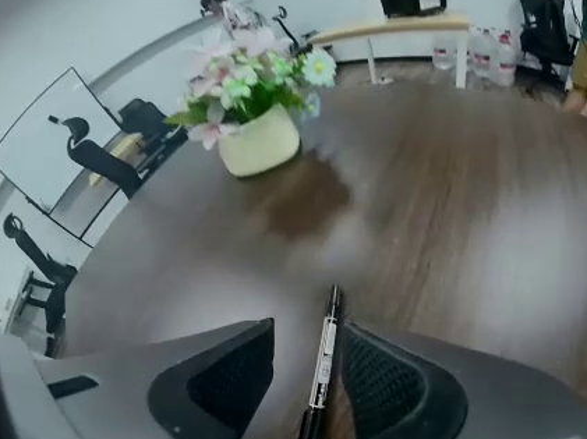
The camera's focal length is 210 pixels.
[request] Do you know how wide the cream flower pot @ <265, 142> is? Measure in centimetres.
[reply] approx. 7.3 cm
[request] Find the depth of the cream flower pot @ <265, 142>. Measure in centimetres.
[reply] approx. 28.2 cm
